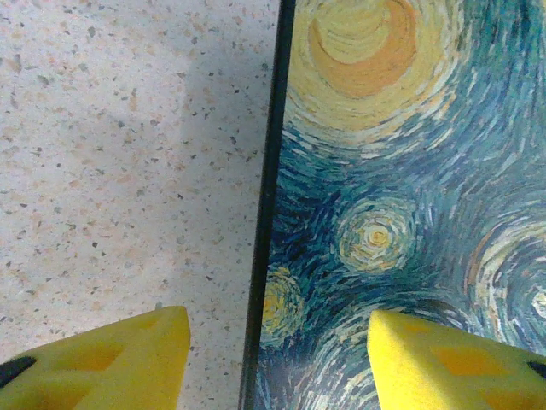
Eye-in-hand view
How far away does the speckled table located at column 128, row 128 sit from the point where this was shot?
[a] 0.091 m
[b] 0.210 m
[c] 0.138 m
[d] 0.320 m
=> c
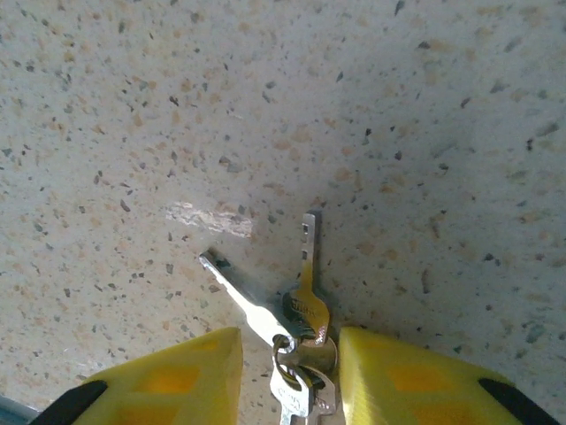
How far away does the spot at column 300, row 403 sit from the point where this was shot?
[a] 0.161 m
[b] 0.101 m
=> b
